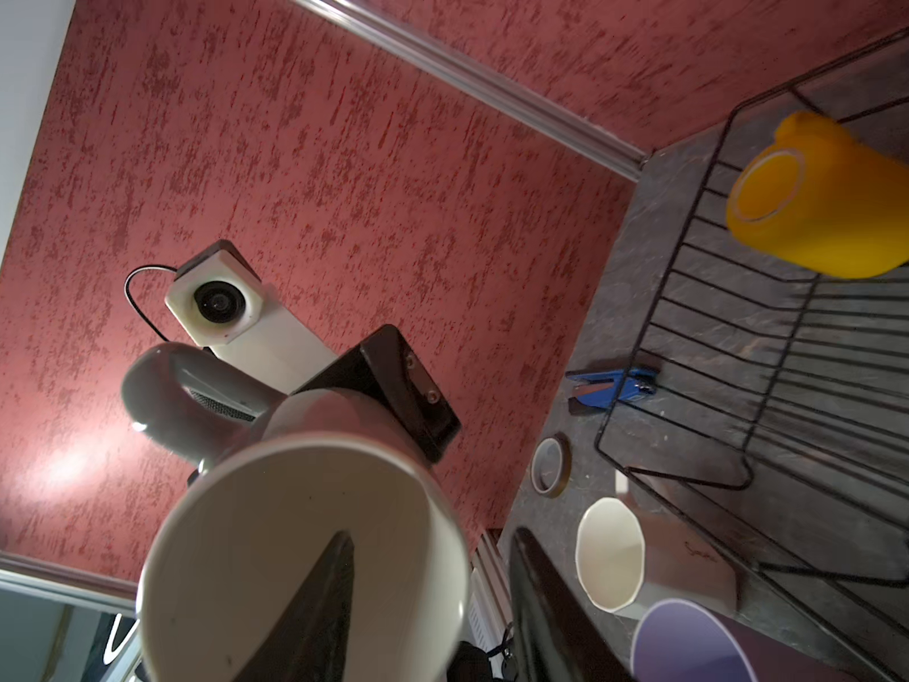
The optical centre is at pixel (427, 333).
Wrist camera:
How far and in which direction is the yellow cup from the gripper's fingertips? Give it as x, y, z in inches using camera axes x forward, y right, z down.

(6.6, 10.9, -5.2)

